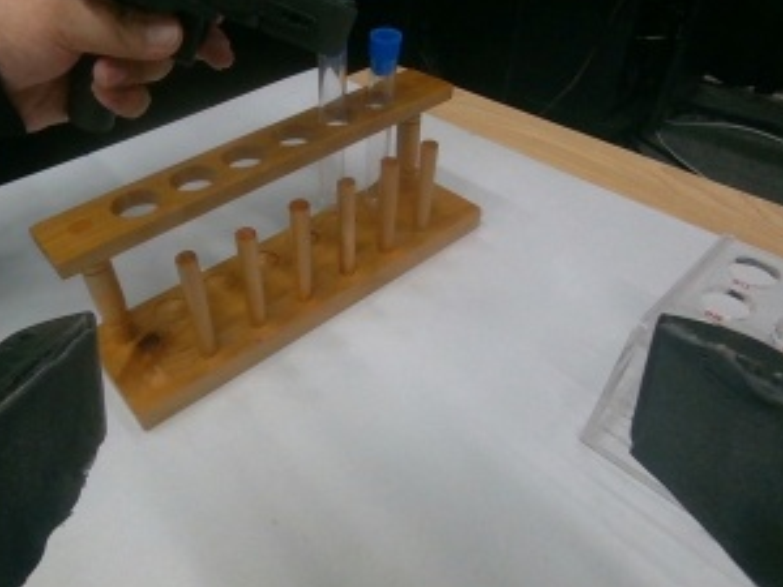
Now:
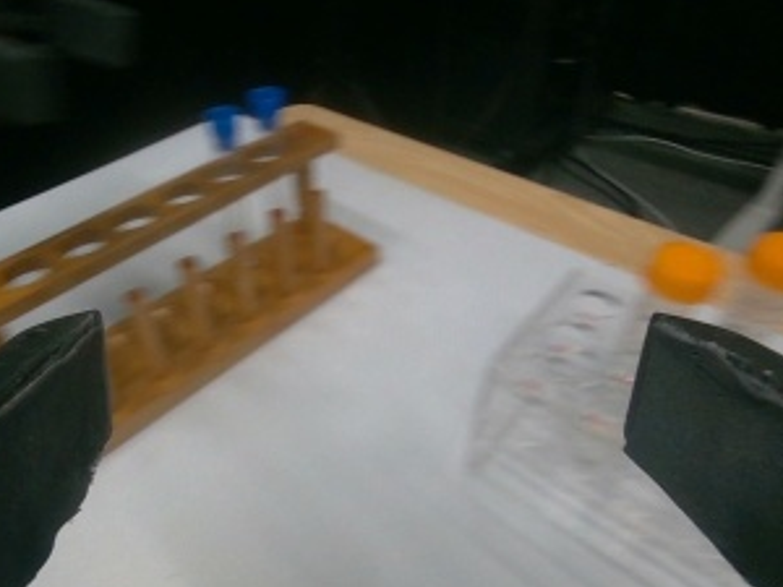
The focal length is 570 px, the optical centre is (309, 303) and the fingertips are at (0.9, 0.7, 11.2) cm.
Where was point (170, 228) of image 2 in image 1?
[282, 169]
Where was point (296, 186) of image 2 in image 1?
[398, 140]
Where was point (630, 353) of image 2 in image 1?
out of view
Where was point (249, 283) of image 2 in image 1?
[352, 234]
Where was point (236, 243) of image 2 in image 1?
[346, 190]
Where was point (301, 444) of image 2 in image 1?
[401, 403]
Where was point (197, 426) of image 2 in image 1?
[289, 377]
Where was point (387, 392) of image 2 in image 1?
[492, 357]
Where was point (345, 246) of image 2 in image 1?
[447, 205]
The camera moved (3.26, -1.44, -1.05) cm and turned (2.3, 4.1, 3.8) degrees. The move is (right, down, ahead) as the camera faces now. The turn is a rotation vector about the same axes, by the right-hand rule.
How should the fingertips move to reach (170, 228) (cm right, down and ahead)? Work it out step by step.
Same point in image 1: (282, 169)
Lens distortion: small
Without the rotation = (282, 169) rotated by (-2.3, -4.1, -3.8) degrees = (233, 196)
Parallax in x = 233 - 170 = 63 px
Pixels from centre = 233 - 309 = -76 px
Depth = (focal length * move right - pixels from centre * move ahead) / parallax = (570 * 3.26 - (-76) * (-1.05)) / 63 = (1858.2 - 79.8) / 63 = 1778.4 / 63 = 28.2 cm
Right of the camera = (x - centre x) * depth / focal length = (170 - 309) * 28.2 / 570 = -6.9 cm
Down from the camera = (y - centre y) * depth / focal length = (228 - 303) * 28.2 / 570 = -3.7 cm
From the fingertips = (right, down, depth) - fingertips = (-6.9, -3.7, 28.2) - (0.9, 0.7, 11.2) = (-7.8, -4.4, 17.0) cm
Between the fingers? no
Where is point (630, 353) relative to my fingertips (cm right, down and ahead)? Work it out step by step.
Same point in image 1: out of view, so can't triangulate
Depth by eye: about 22.1 cm
Right of the camera: about 12.6 cm
Down from the camera: about 1.9 cm
From the fingertips = (right, down, depth) - fingertips = (12.6, 1.9, 22.1) - (0.9, 0.7, 11.2) = (11.7, 1.2, 10.9) cm
Between the fingers? no
